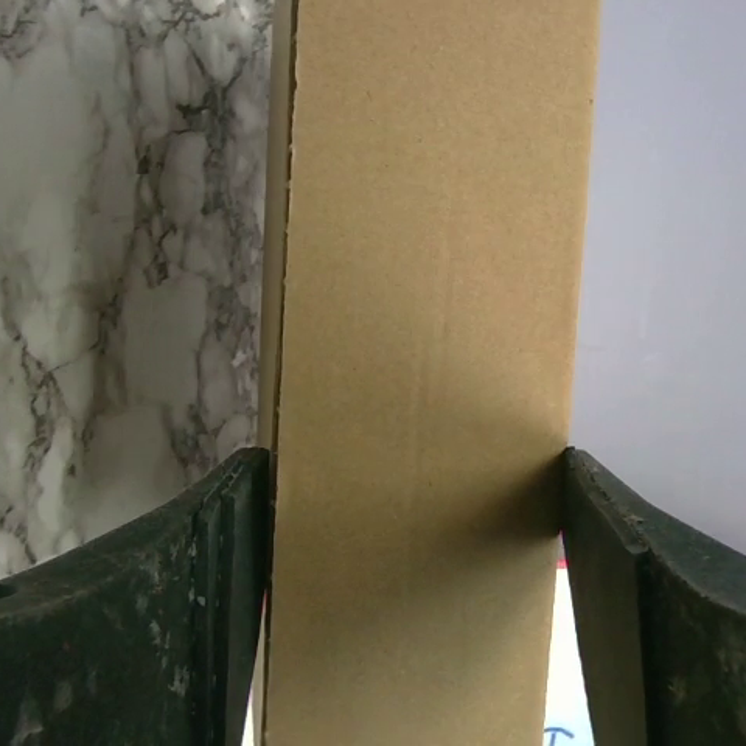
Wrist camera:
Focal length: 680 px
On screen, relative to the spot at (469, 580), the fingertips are higher.
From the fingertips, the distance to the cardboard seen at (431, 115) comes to 7 cm.
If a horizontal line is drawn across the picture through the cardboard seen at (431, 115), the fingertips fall below it.
